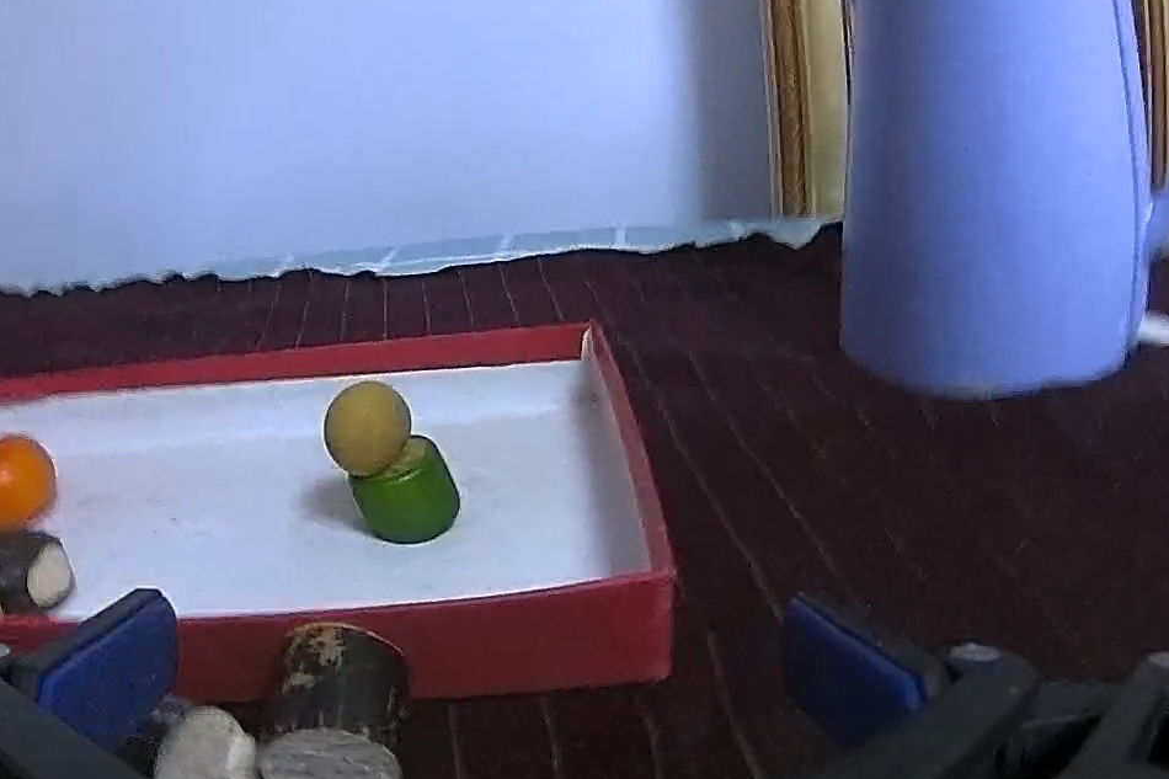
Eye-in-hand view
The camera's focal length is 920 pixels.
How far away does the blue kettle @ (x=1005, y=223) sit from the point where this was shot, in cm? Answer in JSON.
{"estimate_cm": 33.0}
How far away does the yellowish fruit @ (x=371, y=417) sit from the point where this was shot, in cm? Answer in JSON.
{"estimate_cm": 28.3}
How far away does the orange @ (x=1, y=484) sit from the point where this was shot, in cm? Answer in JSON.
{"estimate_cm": 32.4}
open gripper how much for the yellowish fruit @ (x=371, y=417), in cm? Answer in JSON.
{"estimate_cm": 2.9}
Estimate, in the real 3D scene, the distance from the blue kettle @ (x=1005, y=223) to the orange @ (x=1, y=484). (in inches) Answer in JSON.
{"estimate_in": 16.4}
